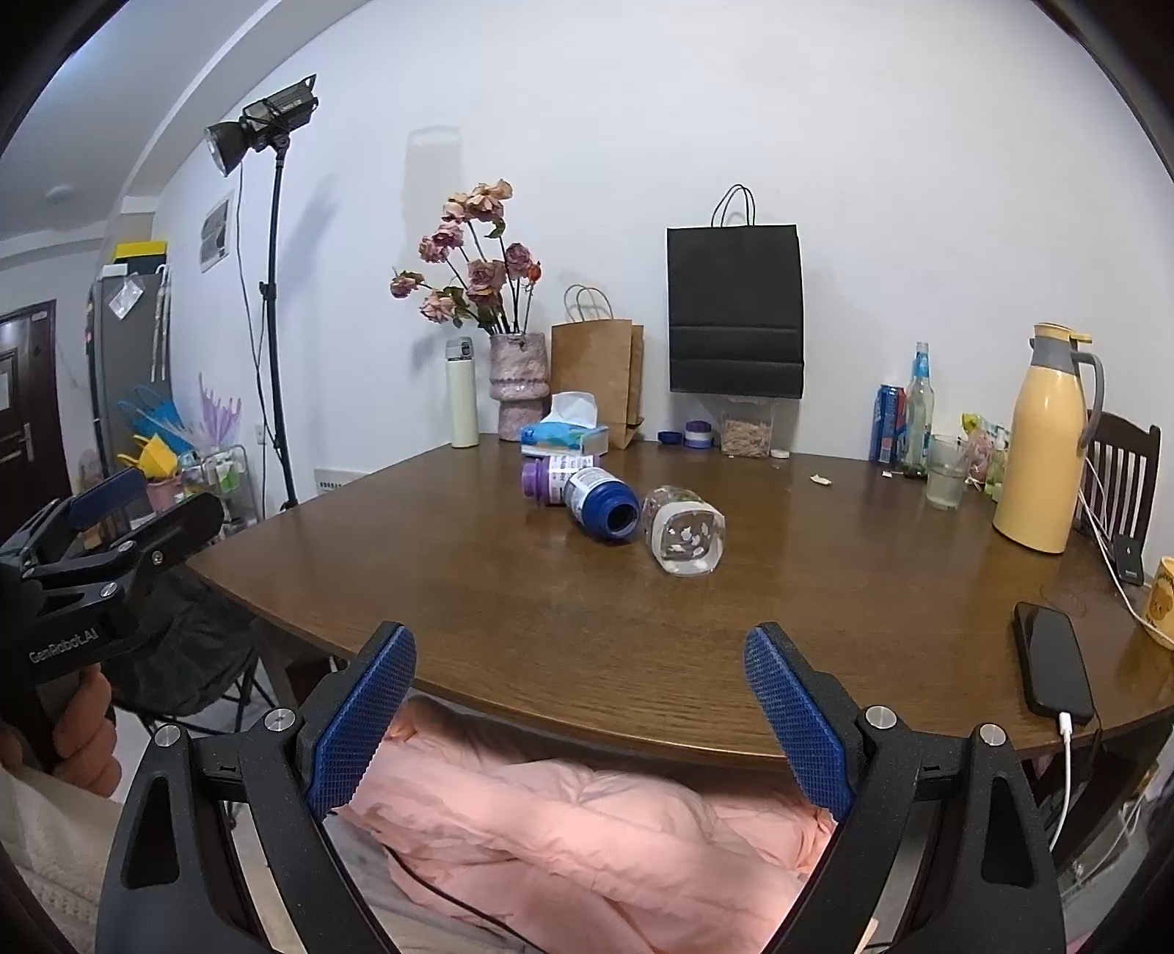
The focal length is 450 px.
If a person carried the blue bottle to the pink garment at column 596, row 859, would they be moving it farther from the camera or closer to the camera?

closer

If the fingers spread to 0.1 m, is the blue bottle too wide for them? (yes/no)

no

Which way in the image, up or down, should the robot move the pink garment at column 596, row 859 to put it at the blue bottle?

up

